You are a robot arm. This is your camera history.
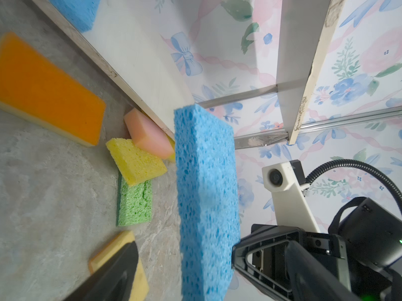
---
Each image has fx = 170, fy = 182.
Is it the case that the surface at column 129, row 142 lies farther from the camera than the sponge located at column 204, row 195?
yes
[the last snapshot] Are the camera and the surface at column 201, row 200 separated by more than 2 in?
yes
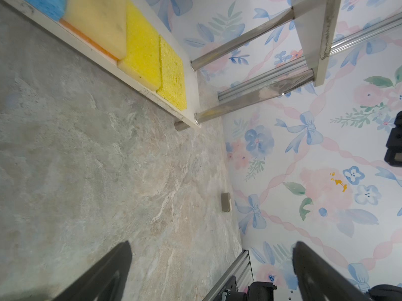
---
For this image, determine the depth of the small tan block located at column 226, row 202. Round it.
Estimated at 24 in.
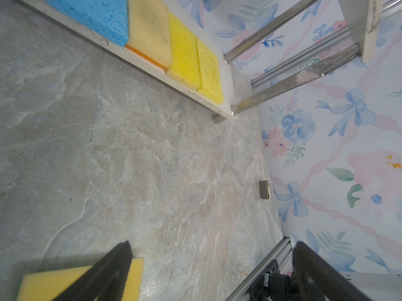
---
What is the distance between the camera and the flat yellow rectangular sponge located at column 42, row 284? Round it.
The camera is 6 in from the flat yellow rectangular sponge located at column 42, row 284.
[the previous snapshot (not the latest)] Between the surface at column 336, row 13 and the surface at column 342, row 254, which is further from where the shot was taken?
It would be the surface at column 342, row 254.
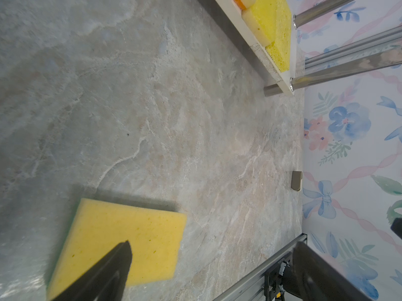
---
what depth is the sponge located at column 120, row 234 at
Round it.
Approximately 6 in.
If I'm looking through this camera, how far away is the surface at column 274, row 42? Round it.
About 11 in.
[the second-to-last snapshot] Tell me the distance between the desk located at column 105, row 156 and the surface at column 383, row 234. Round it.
Somewhere around 33 in.
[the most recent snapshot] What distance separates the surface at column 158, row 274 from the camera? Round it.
Close to 7 in.
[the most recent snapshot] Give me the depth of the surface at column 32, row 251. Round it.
About 5 in from the camera.
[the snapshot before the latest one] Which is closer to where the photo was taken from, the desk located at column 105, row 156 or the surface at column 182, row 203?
The desk located at column 105, row 156 is closest.
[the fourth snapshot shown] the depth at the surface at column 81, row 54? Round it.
It's about 7 in away.
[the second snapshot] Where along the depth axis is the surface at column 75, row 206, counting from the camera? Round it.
Roughly 9 in.
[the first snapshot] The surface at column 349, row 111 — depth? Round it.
The surface at column 349, row 111 sits about 30 in away.
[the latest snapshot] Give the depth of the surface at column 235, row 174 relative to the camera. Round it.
Its depth is about 13 in.
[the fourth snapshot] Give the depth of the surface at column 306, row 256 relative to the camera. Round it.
It's roughly 3 in from the lens.
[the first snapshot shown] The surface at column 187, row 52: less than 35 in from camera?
yes
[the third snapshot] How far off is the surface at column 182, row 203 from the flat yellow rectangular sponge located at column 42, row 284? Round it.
Straight line: 8 in.
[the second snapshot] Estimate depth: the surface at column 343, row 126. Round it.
Around 25 in.
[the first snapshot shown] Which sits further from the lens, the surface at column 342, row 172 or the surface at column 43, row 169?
The surface at column 342, row 172 is further away.
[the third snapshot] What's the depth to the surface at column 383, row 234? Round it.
About 21 in from the camera.
